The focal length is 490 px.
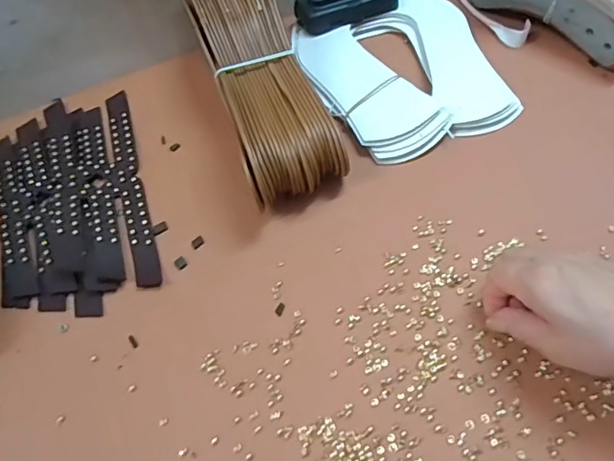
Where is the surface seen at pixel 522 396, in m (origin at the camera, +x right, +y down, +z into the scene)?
(0.140, 0.107, 0.309)

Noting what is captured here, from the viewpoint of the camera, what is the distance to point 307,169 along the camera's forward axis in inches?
14.83

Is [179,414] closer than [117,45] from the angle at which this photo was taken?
Yes

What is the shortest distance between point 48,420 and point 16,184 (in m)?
0.201

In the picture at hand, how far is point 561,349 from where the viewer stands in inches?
10.70

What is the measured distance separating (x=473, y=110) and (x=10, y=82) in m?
0.421

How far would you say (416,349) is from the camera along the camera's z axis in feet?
1.086

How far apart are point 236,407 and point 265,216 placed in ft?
0.482

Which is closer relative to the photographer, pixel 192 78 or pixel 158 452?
pixel 158 452

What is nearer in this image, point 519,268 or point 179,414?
point 519,268

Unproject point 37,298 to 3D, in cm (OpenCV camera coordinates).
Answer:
(-19.4, 4.9, 37.4)

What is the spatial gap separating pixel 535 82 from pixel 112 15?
0.407 m

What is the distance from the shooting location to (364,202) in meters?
0.402

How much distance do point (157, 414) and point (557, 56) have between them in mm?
475

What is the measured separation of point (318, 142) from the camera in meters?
0.376

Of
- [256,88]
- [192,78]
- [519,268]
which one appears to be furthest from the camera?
[192,78]

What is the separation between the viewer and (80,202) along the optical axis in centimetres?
40.6

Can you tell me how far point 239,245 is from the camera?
1.274ft

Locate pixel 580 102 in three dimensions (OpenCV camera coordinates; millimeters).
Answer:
(256, -120, 433)

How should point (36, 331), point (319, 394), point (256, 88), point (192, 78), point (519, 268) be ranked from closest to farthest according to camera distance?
point (519, 268)
point (319, 394)
point (36, 331)
point (256, 88)
point (192, 78)

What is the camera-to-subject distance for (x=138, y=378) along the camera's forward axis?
0.340 metres

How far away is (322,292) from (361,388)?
0.243ft

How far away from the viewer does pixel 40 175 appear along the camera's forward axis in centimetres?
42.7
